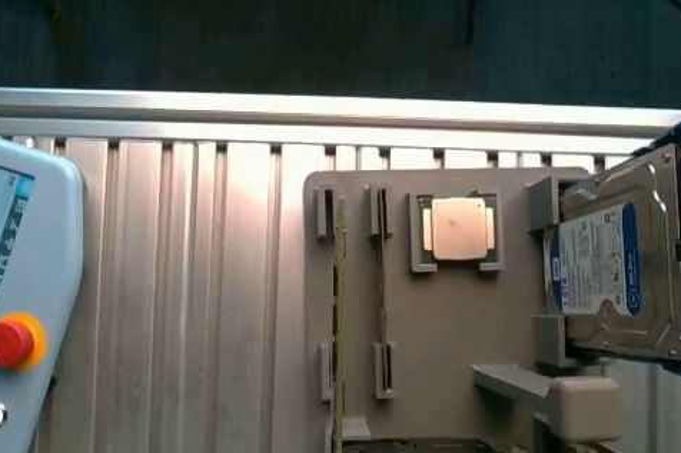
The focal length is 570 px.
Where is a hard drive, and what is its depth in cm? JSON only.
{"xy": [635, 247], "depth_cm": 28.6}
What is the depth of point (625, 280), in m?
0.29
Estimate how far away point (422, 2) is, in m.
1.28
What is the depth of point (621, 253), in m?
0.30
